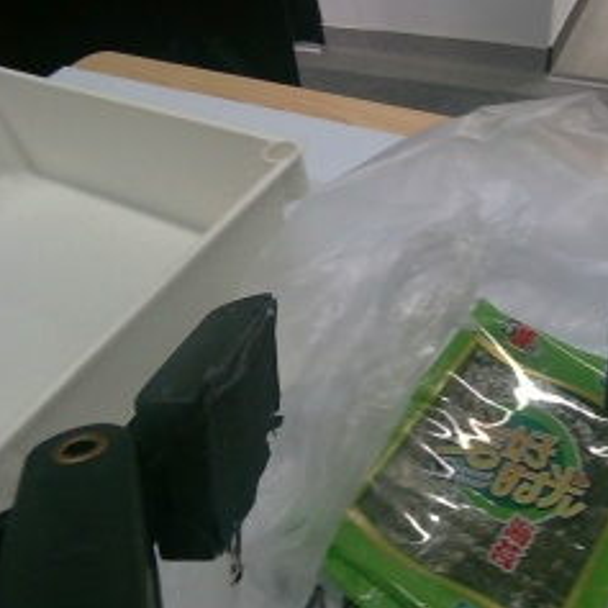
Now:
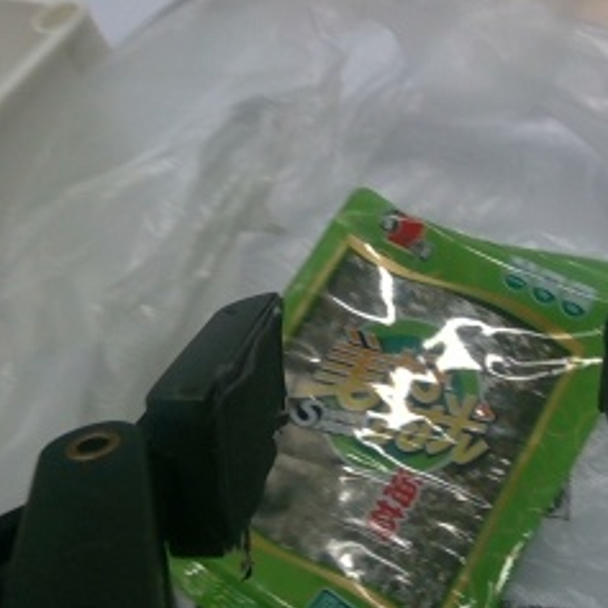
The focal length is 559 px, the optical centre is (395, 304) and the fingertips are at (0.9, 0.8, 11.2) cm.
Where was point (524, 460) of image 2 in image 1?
out of view
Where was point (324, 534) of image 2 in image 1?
[458, 560]
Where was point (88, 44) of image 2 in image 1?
[297, 174]
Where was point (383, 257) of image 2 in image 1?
[504, 354]
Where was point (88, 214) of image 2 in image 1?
[288, 295]
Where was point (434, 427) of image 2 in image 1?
[543, 487]
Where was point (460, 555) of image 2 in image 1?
[567, 586]
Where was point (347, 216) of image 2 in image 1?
[477, 321]
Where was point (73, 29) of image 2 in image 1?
[292, 161]
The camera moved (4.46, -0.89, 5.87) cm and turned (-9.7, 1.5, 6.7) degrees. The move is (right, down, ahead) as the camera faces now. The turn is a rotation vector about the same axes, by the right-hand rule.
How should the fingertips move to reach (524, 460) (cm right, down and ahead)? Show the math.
Same point in image 1: out of view, so can't triangulate
Estimated depth: about 15.2 cm
Right of the camera = (x - centre x) * depth / focal length = (524 - 395) * 15.2 / 559 = 3.5 cm
Down from the camera = (y - centre y) * depth / focal length = (460 - 304) * 15.2 / 559 = 4.2 cm
Offset = (right, down, depth) - fingertips = (3.5, 4.2, 15.2) - (0.9, 0.8, 11.2) = (2.6, 3.4, 4.0) cm
Between the fingers? no
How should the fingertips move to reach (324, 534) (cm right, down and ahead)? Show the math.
Same point in image 1: (458, 560)
Lens distortion: small
Without the rotation = (458, 560) rotated by (9.7, -1.5, -6.7) degrees = (462, 445)
Parallax in x = 462 - 324 = 138 px
Pixels from centre = 462 - 395 = 67 px
Depth = (focal length * move right - pixels from centre * move ahead) / parallax = (559 * 4.46 - 67 * 5.87) / 138 = (2493.14 - 393.29) / 138 = 2099.85 / 138 = 15.2 cm
Right of the camera = (x - centre x) * depth / focal length = (324 - 395) * 15.2 / 559 = -1.9 cm
Down from the camera = (y - centre y) * depth / focal length = (534 - 304) * 15.2 / 559 = 6.3 cm
Offset = (right, down, depth) - fingertips = (-1.9, 6.3, 15.2) - (0.9, 0.8, 11.2) = (-2.8, 5.5, 4.0) cm
Between the fingers? no
